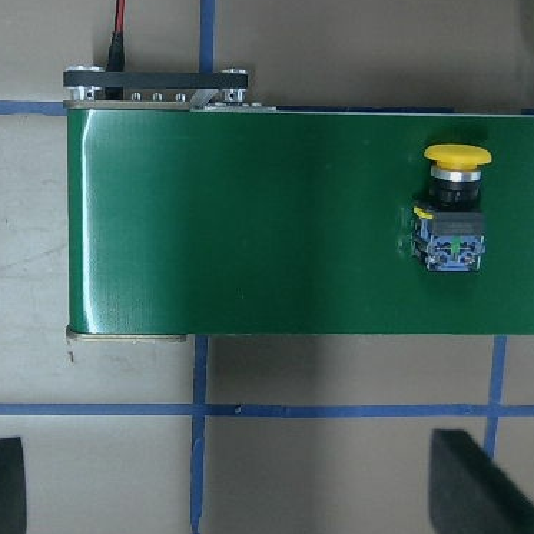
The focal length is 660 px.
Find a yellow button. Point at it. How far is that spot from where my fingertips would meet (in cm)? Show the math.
Where the fingertips would meet: pixel (221, 448), depth ~ 16.0 cm
Yellow button: pixel (450, 156), depth ~ 41.9 cm
Forward = object depth - fingertip depth = 41.9 - 16.0 = 25.9 cm
Right of the fingertips ~ 16.4 cm
Down from the fingertips ~ -9.1 cm
Distance = sqrt(forward**2 + right**2 + down**2) = sqrt(25.9**2 + 16.4**2 + (-9.1)**2) = 32.0 cm
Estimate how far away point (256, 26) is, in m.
0.48
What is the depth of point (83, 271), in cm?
43.9
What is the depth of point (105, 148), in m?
0.43
